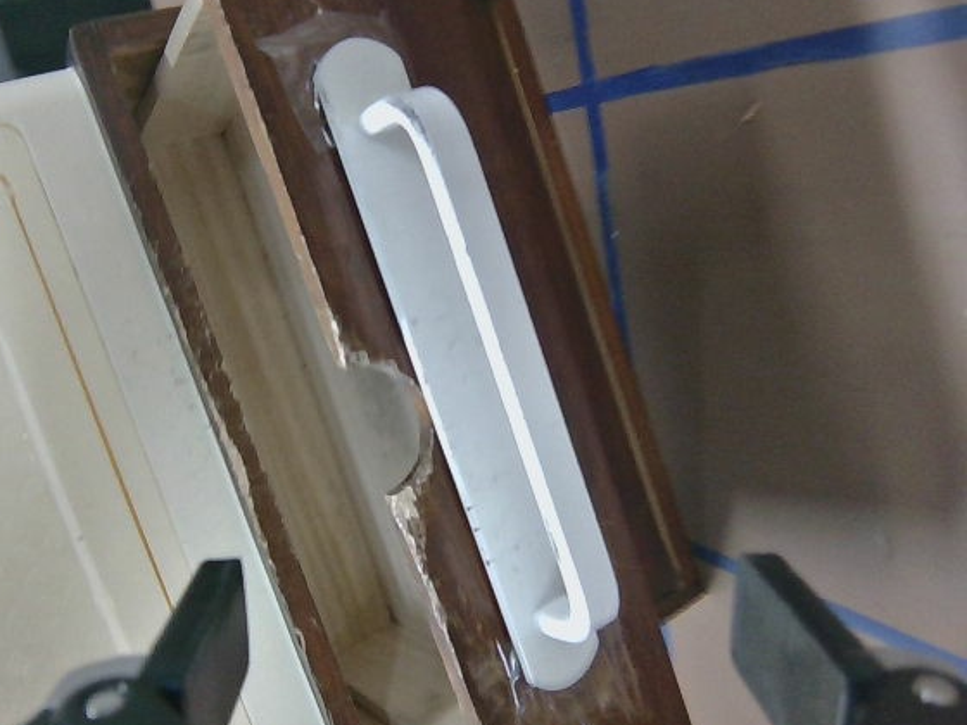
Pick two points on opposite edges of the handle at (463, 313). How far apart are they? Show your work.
True size ≈ 18.9 cm
Opposite edges: (367, 40), (588, 667)
Size in pixels = √((588 - 367)² + (667 - 40)²) = 665 px
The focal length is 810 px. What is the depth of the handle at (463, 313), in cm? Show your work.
Depth = focal length · true size / size in pixels = 810 · 18.9 / 665 = 23.0 cm
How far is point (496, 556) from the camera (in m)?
0.23
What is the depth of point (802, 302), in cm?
35.1
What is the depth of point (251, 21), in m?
0.21
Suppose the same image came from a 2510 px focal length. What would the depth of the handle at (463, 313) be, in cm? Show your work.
Depth = focal length · true size / size in pixels = 2510 · 18.9 / 665 = 71.3 cm
